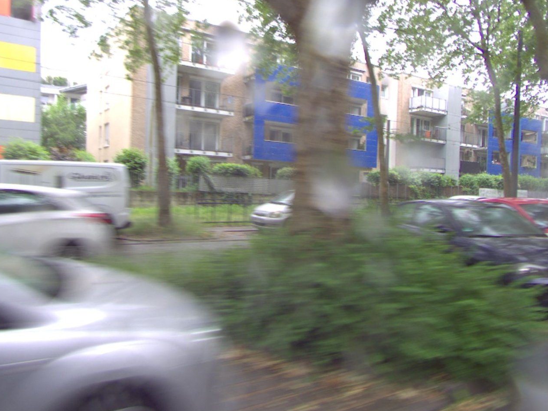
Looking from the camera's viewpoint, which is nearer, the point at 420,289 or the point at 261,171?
the point at 420,289

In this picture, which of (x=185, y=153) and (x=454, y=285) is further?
(x=185, y=153)

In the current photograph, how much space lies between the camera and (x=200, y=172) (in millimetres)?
24777

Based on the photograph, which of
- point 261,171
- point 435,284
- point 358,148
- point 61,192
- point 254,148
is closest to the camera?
point 435,284

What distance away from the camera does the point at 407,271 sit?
411 cm

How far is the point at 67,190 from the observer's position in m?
9.59

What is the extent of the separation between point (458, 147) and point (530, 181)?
7975mm

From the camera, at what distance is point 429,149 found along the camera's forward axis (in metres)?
45.6

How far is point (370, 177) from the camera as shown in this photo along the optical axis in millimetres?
34634

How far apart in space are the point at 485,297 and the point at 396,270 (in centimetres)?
88

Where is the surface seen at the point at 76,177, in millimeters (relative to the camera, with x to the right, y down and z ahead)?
(-4739, -640, 9760)

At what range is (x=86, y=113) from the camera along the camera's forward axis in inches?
1422

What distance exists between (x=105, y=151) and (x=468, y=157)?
128ft

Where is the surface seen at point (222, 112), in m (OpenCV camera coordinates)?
(-3.77, -6.52, 30.71)

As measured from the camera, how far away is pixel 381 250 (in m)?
4.49

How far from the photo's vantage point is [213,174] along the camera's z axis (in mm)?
25509

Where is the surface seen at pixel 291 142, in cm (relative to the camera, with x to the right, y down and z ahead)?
(135, -495, 3493)

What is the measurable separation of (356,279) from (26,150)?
69.3 feet

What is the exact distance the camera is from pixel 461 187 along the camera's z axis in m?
40.3

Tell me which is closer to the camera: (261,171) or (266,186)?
(266,186)

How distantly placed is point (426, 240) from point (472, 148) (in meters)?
50.1

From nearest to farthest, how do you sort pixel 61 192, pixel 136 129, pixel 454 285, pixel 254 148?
pixel 454 285, pixel 61 192, pixel 136 129, pixel 254 148

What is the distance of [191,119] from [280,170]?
23.4 feet
